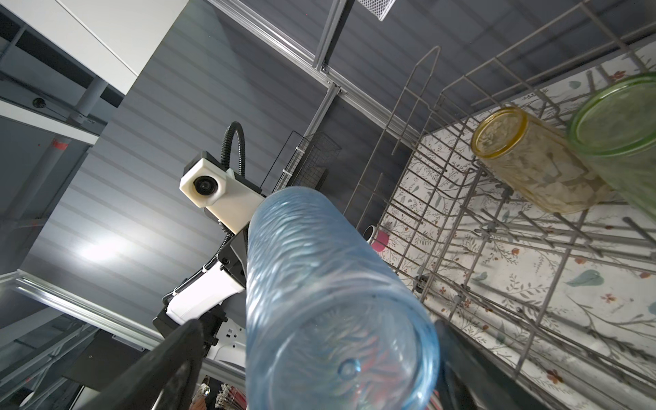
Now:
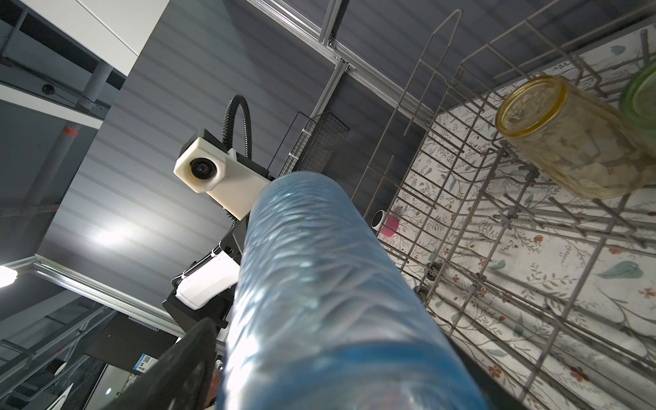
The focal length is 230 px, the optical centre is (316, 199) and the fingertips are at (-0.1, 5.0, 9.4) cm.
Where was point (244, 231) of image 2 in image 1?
[242, 240]
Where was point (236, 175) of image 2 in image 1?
[234, 192]
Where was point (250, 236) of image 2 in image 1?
[256, 237]
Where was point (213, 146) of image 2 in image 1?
[215, 166]
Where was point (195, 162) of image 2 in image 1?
[199, 179]
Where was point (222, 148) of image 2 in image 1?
[222, 167]
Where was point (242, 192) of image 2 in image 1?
[239, 208]
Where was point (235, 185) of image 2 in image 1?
[234, 200]
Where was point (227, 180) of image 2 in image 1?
[226, 196]
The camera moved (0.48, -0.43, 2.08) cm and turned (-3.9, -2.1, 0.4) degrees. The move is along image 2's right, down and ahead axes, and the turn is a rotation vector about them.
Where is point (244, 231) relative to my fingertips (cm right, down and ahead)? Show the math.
In image 1: (242, 240)
Lens distortion: small
Corrected for the turn = (242, 240) rotated by (3.9, 2.1, -0.4) degrees = (252, 224)
Disparity in x = 252 − 244 = 8 px, too small to triangulate
Depth ≈ 20.0 cm
Right of the camera ≈ -6.2 cm
Down from the camera ≈ 2.6 cm
From the fingertips = (right, down, depth) − fingertips = (-6.2, 2.6, 20.0) − (-0.1, 5.0, 9.4) = (-6.1, -2.4, 10.6) cm
Is that point where the fingertips would close? no
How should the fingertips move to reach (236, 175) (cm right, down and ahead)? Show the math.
In image 1: (234, 192)
Lens distortion: small
Corrected for the turn = (234, 192) rotated by (3.9, 2.1, -0.4) degrees = (243, 177)
Disparity in x = 243 − 236 = 7 px, too small to triangulate
Depth ≈ 21.2 cm
Right of the camera = (x − centre x) × depth ÷ focal length = (236 − 316) × 21.2 ÷ 230 = -7.4 cm
Down from the camera = (y − centre y) × depth ÷ focal length = (175 − 199) × 21.2 ÷ 230 = -2.2 cm
From the fingertips = (right, down, depth) − fingertips = (-7.4, -2.2, 21.2) − (-0.1, 5.0, 9.4) = (-7.3, -7.2, 11.8) cm
Is that point where the fingertips would close? no
